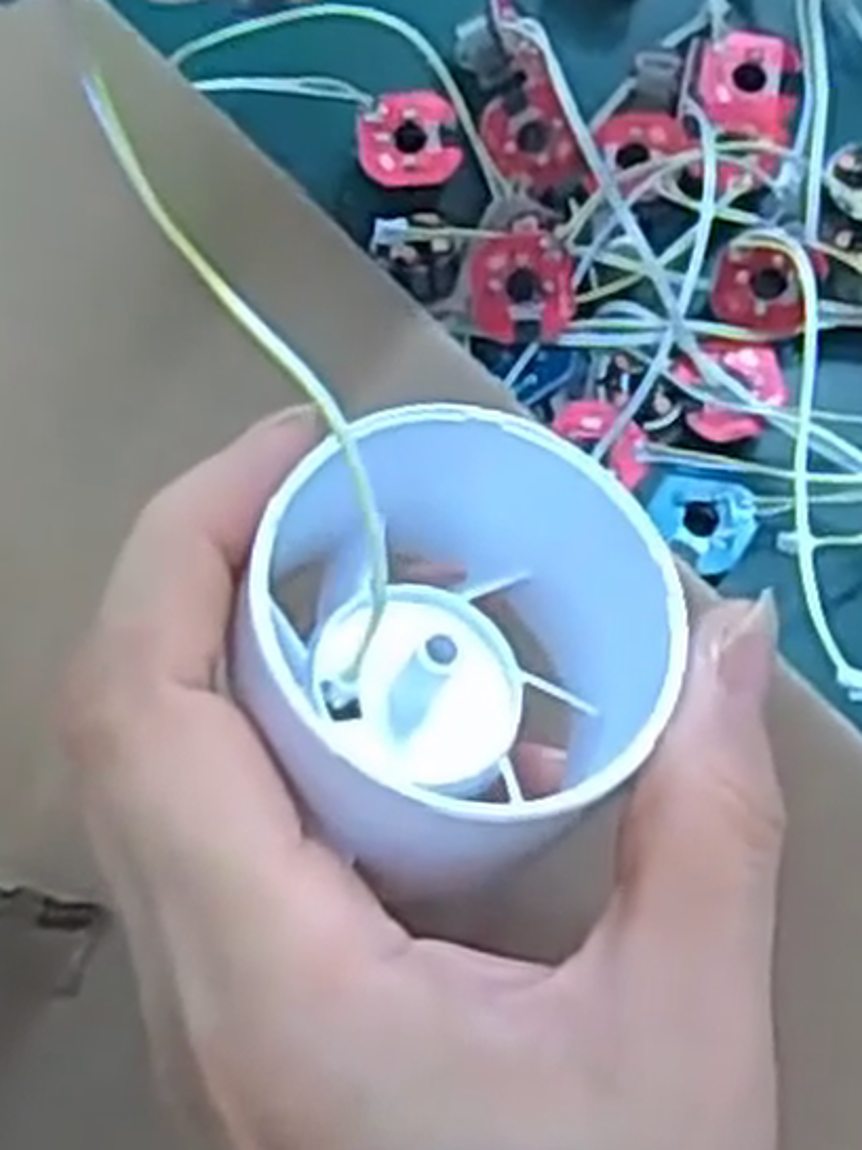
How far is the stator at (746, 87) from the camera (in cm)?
33.3
